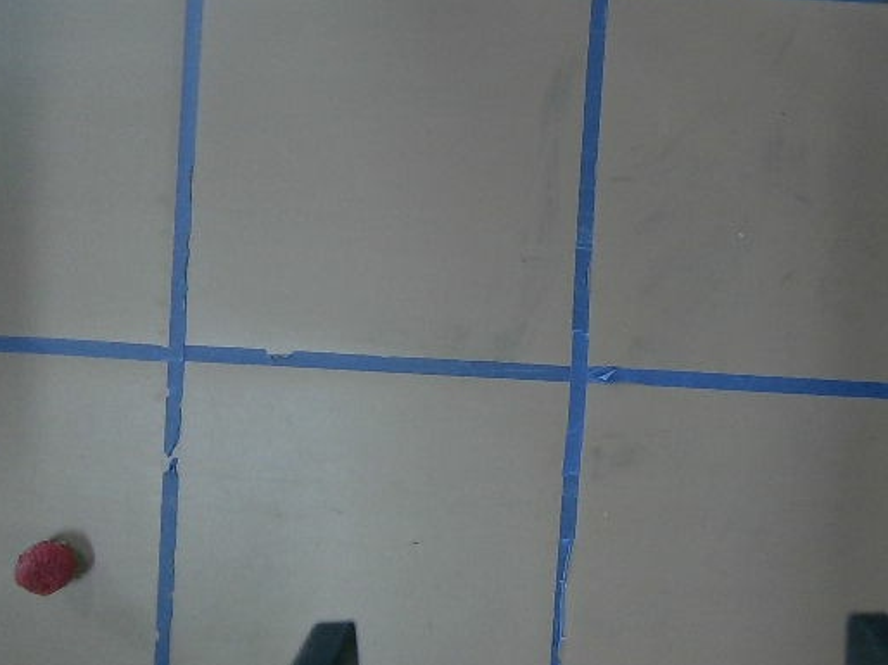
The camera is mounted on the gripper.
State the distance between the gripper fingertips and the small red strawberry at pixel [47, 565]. around 0.436 m
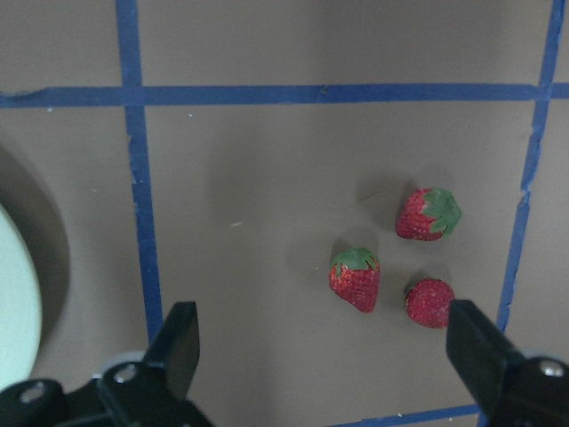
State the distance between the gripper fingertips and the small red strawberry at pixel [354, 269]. around 0.082 m
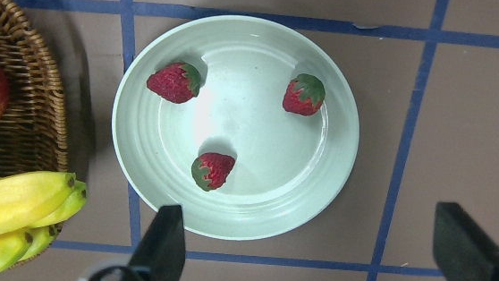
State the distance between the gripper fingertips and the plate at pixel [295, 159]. around 0.204 m
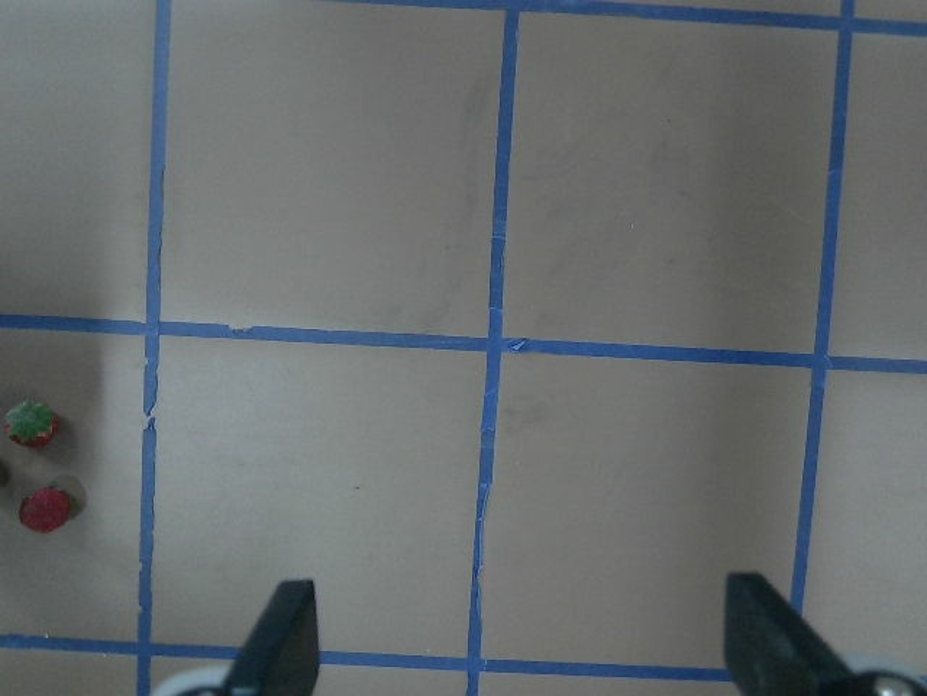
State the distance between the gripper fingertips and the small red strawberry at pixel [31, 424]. around 0.426 m
